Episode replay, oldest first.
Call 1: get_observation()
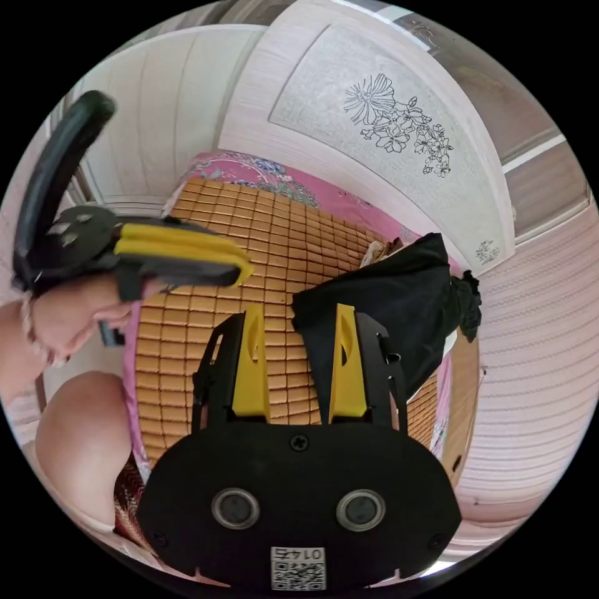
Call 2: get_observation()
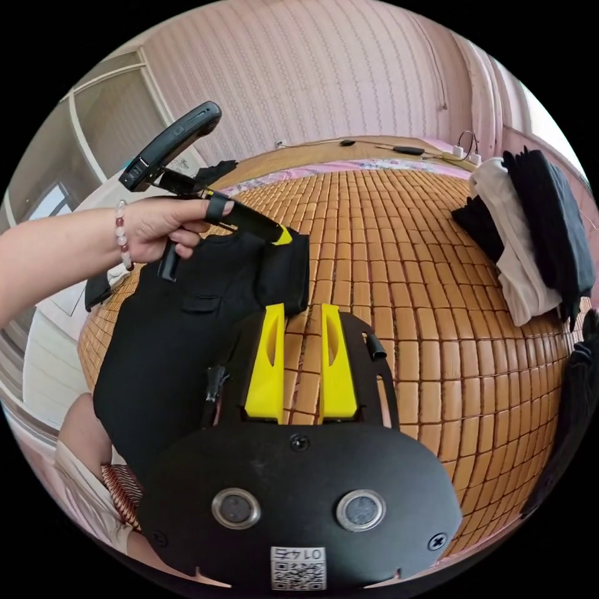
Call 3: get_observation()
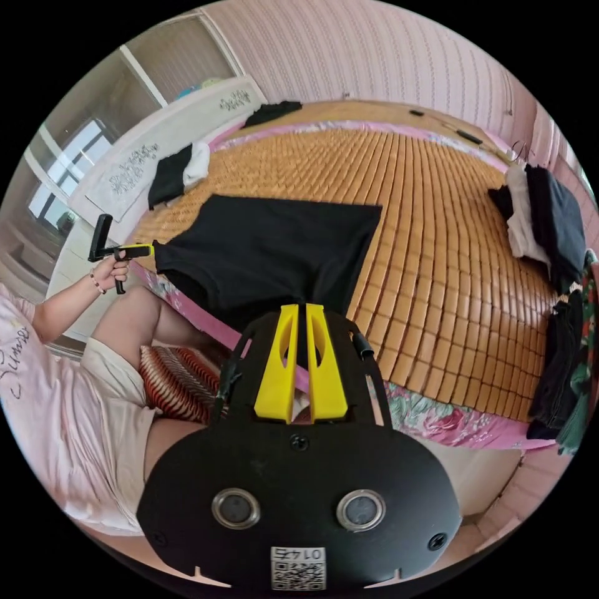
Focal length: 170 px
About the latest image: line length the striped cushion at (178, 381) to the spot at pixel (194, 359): 11.9cm.
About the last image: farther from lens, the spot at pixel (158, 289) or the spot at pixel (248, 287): The spot at pixel (158, 289).
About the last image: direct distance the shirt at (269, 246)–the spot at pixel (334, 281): 15.2cm.
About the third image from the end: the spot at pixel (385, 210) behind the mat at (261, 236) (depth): 21.9cm.
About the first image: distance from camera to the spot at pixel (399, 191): 45.6cm.
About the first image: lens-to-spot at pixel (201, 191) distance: 29.6cm.
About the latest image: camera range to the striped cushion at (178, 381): 31.7cm.
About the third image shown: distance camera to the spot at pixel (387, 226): 28.3cm.
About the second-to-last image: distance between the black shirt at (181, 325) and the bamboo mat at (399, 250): 38.1cm.
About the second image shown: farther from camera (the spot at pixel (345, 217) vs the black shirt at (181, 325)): The spot at pixel (345, 217).
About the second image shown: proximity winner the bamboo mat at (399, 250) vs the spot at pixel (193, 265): The bamboo mat at (399, 250).
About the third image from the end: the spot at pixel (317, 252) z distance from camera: 37.4cm.
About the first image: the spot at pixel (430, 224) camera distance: 59.0cm.
